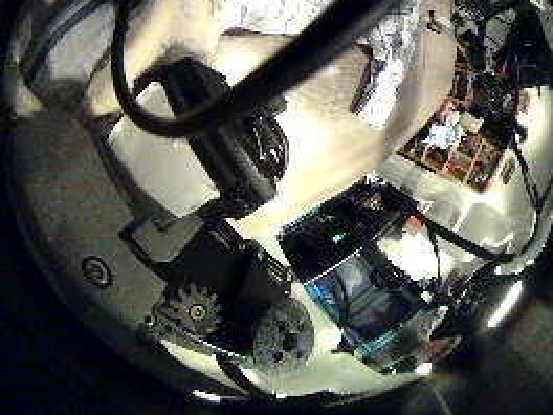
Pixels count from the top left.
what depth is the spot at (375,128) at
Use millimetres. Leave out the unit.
226
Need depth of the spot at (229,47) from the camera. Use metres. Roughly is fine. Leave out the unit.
0.08
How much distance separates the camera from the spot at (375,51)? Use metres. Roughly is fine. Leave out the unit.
0.11
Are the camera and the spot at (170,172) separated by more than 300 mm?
No.
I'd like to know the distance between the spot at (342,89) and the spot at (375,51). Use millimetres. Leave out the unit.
81
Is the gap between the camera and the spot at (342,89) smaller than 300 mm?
Yes.
